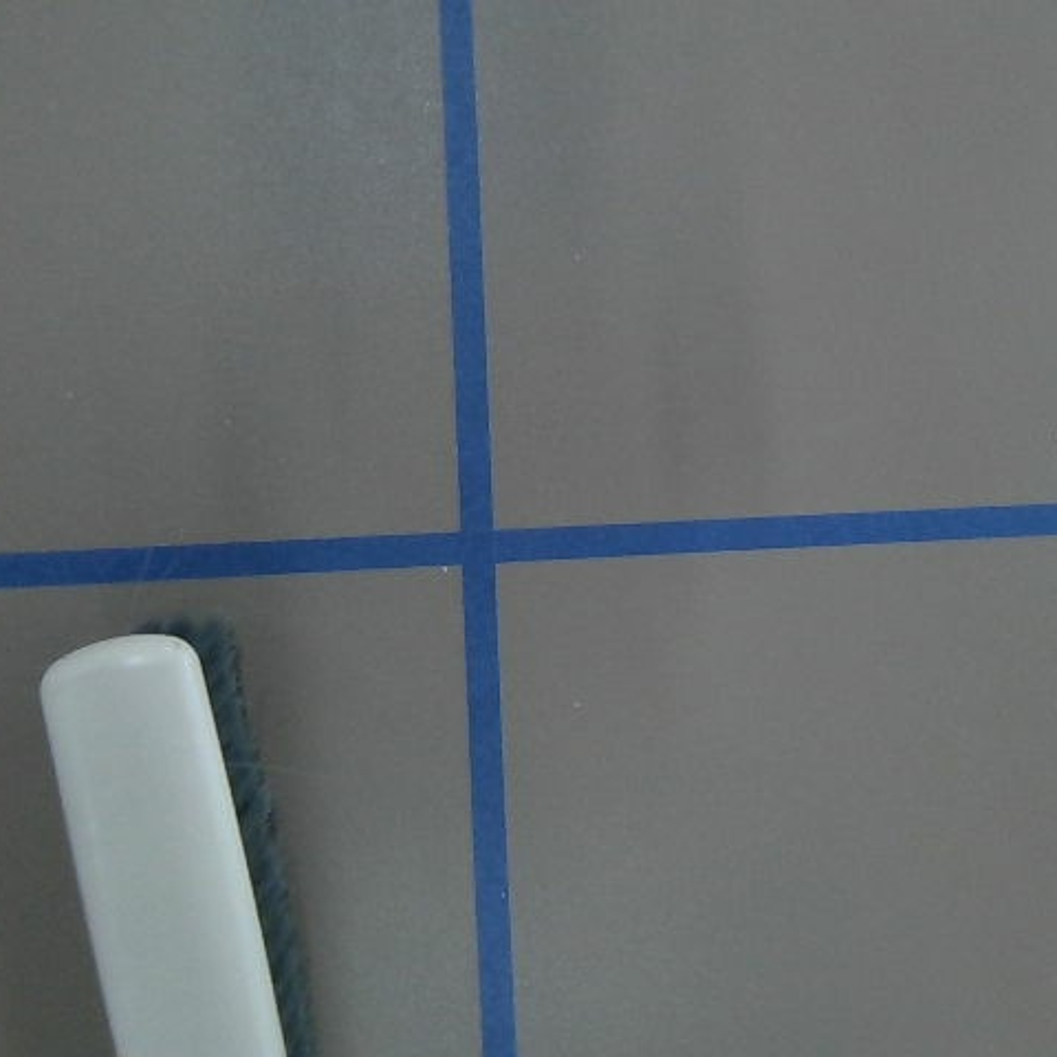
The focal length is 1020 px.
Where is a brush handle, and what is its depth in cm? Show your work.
Pixel: (150, 820)
Opposite edges: (79, 873), (238, 838)
Size in pixels = sqrt((238 - 79)**2 + (873 - 838)**2) = 163 px
Physical size ~ 3.7 cm
Depth = focal length * physical size / size in pixels = 1020 * 3.7 / 163 = 23.2 cm
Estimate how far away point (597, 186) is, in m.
0.305
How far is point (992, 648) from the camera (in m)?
0.313
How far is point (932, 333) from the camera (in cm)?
31.3
